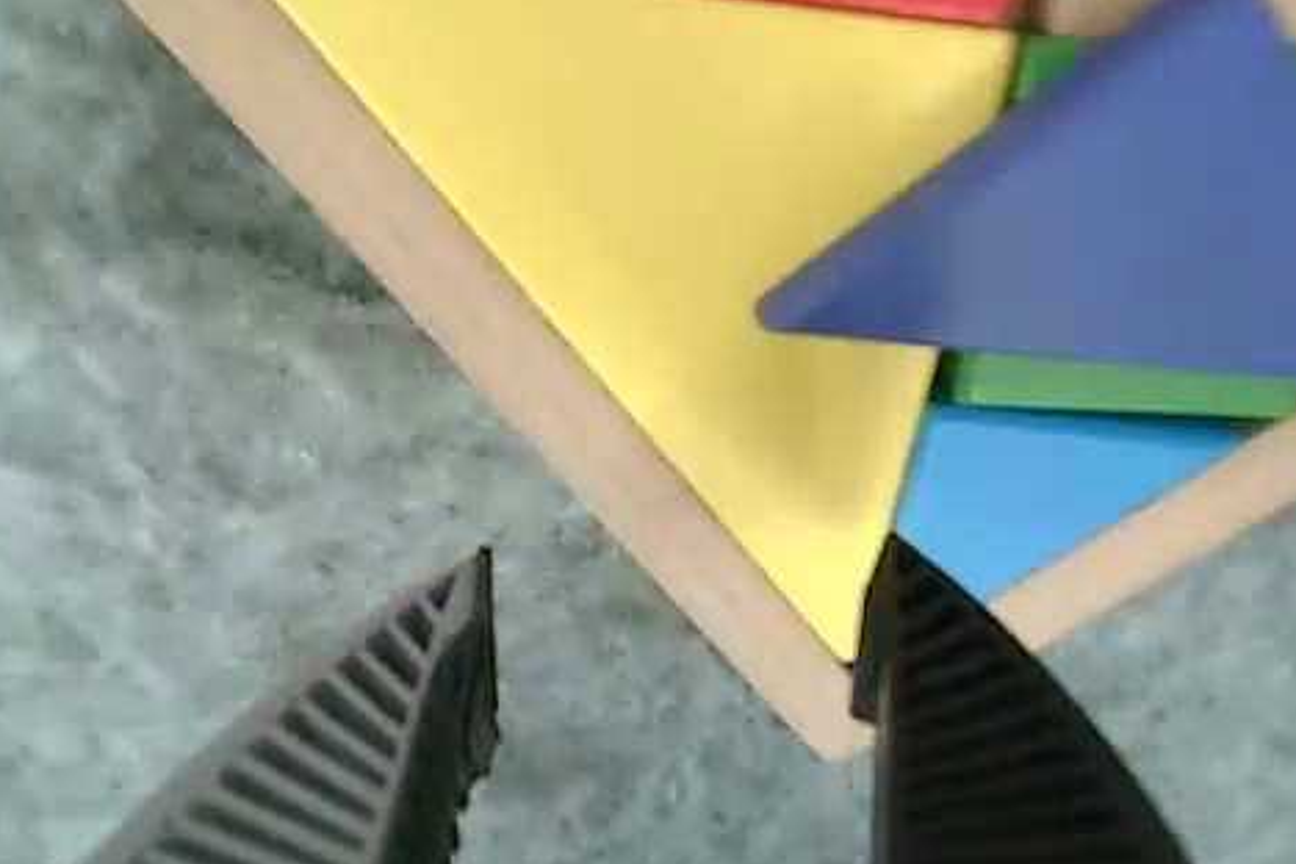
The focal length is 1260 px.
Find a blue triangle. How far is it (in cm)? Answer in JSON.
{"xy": [1170, 211], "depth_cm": 10.6}
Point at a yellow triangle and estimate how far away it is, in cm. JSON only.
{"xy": [652, 150], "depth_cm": 10.8}
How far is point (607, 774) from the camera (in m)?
0.15
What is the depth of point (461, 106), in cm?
10.5
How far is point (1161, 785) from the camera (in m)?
0.15
